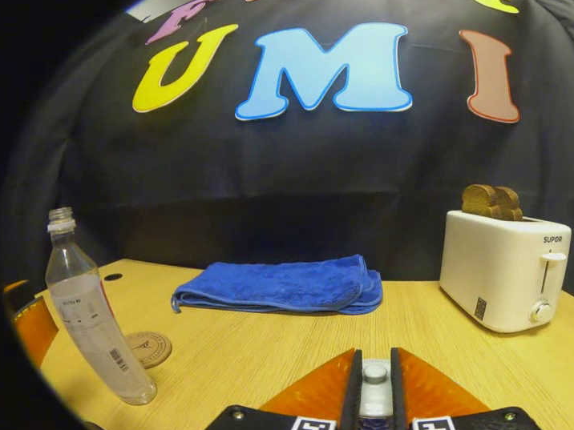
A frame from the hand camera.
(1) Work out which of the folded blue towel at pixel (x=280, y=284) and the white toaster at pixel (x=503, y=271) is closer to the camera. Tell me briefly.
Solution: It looks like the white toaster is nearer.
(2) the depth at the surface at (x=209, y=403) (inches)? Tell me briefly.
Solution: Depth: 6.9 in.
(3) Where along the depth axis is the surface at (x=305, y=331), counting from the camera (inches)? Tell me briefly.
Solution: The depth is 12.3 in.
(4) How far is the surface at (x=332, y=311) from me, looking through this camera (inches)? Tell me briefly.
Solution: It's 14.2 in away.
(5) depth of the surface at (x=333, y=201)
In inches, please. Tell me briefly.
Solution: The camera is 18.8 in from the surface at (x=333, y=201).
